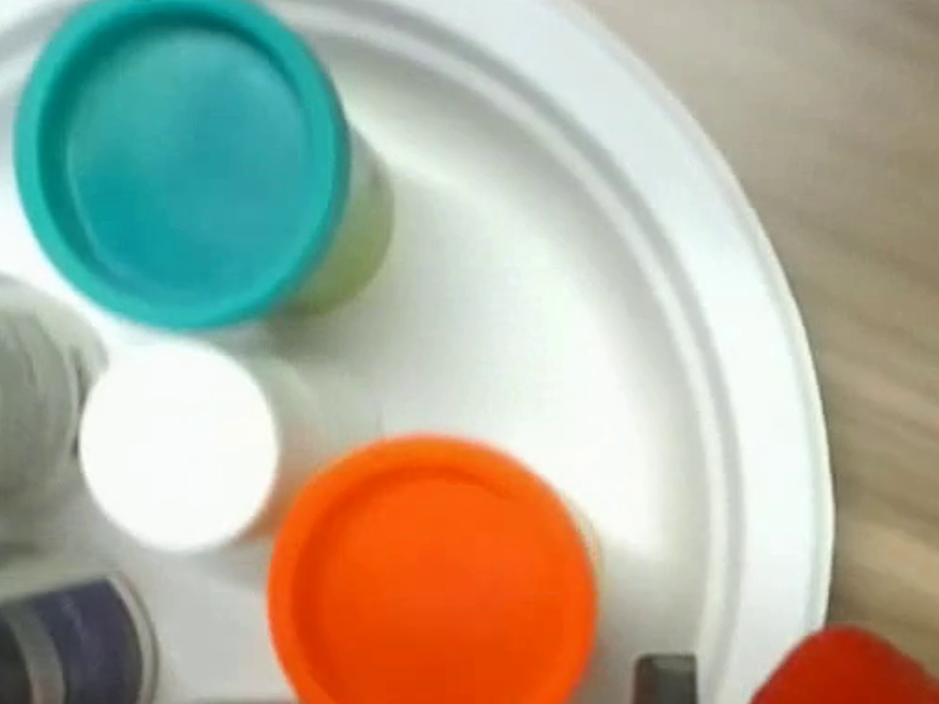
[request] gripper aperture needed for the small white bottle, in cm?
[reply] 3.5 centimetres
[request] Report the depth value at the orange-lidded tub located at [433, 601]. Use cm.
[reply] 20.7 centimetres
